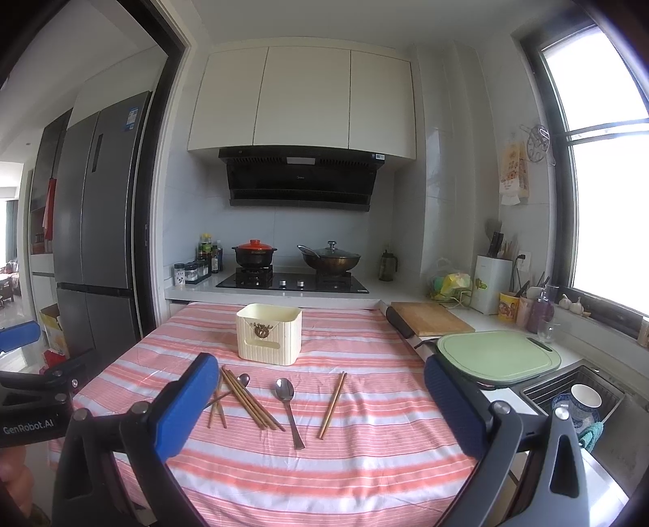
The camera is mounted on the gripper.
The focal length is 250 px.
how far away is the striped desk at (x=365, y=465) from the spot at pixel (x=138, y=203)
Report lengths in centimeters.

125

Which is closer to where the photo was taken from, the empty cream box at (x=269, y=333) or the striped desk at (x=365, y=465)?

striped desk

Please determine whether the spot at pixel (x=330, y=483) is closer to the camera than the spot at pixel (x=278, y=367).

Yes

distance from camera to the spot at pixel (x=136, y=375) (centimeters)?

46

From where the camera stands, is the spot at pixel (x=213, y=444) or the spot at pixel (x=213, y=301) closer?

spot at pixel (x=213, y=444)

